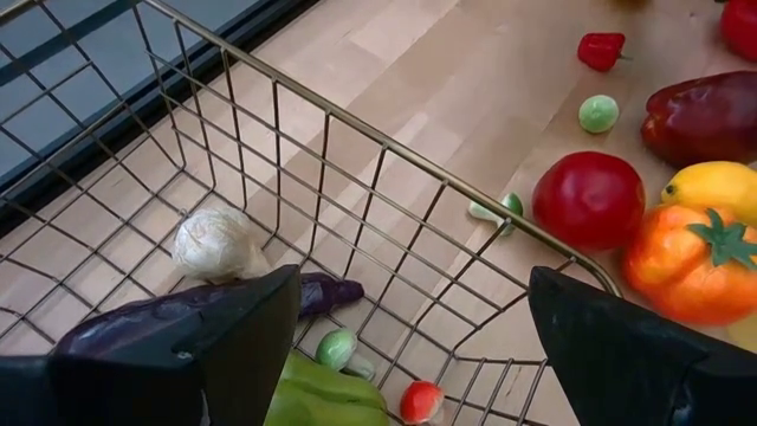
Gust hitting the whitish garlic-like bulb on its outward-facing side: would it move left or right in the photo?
right
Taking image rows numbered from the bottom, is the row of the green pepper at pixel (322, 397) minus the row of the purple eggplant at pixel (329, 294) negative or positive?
negative
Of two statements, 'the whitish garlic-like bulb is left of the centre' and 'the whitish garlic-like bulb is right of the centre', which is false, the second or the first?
the second
